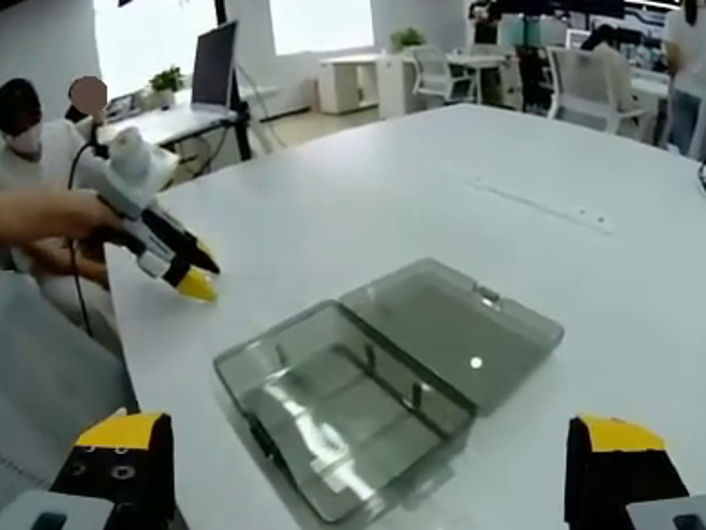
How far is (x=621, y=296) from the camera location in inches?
13.37

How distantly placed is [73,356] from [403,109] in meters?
3.918

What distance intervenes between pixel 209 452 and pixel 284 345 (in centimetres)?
11.0

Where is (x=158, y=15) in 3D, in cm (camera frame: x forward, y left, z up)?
(348.4, 240.1, 296.9)

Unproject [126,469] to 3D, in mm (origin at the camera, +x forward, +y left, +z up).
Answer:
(76, 59, -53)

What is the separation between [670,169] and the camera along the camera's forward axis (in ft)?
2.062

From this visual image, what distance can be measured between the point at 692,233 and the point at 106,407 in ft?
2.559

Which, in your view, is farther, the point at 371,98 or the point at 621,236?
the point at 371,98

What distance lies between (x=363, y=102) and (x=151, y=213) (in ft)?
15.752

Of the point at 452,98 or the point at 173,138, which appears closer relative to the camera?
the point at 173,138

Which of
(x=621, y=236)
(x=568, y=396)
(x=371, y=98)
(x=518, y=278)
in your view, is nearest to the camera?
(x=568, y=396)

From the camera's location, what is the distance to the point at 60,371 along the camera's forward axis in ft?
0.841

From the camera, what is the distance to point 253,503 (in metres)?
0.220

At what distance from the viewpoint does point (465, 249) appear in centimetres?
45.3

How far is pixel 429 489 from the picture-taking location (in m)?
0.220

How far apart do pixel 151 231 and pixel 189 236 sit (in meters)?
0.077

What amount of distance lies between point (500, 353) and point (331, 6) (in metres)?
5.662

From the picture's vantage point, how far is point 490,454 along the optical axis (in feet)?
0.764

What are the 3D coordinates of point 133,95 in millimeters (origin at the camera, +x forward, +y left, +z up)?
(2943, 2098, 1568)

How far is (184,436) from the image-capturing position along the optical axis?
270 mm

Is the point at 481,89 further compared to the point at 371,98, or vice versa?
the point at 371,98

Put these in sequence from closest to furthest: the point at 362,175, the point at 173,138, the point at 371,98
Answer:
the point at 362,175 < the point at 173,138 < the point at 371,98

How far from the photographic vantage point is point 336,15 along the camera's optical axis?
4619 mm
